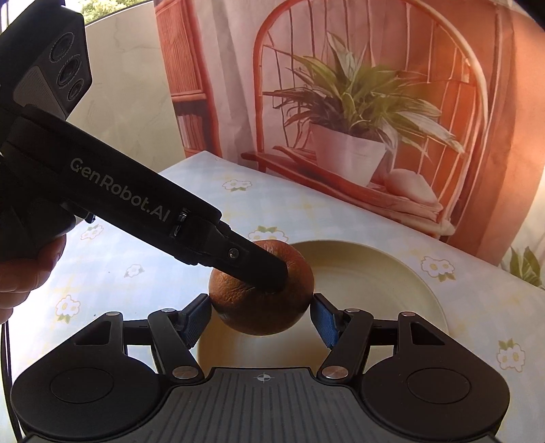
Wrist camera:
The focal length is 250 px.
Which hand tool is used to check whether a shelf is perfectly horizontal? A spirit level
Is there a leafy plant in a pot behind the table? Yes, there is a leafy potted plant behind the table.
From where this photo was taken, how far away is the point at (338, 412)? 4.3 cm
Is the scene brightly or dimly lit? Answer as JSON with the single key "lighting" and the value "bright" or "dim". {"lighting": "bright"}
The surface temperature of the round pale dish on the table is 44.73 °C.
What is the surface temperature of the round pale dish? 44.73 °C
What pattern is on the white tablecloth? Small scattered flowers
Verify: the point at (454, 284) has smaller depth from the camera than the orange located at (269, 313). Answer yes or no. no
Range to the point at (88, 310)? 23.0 cm
Distance between the point at (454, 284) and the orange located at (269, 313) please 22.1 cm
